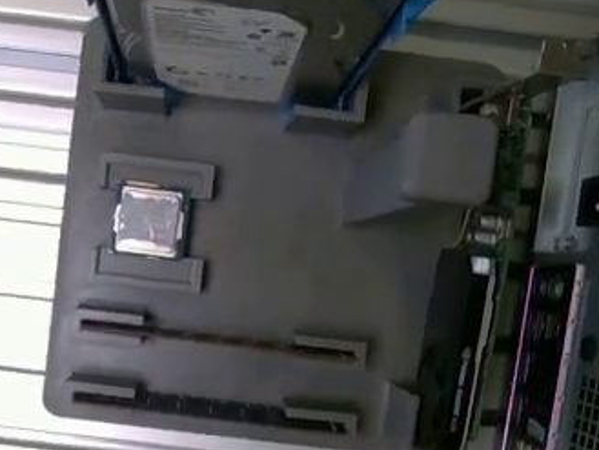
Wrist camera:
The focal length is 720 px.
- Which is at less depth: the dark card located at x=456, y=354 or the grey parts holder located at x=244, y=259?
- the dark card
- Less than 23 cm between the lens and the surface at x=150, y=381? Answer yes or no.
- no
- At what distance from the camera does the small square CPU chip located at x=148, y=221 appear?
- about 34.9 cm
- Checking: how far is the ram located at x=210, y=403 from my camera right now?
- about 35.7 cm
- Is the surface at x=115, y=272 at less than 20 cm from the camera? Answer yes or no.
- no
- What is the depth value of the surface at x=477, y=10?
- about 40.0 cm
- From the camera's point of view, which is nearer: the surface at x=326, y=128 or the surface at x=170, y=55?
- the surface at x=170, y=55
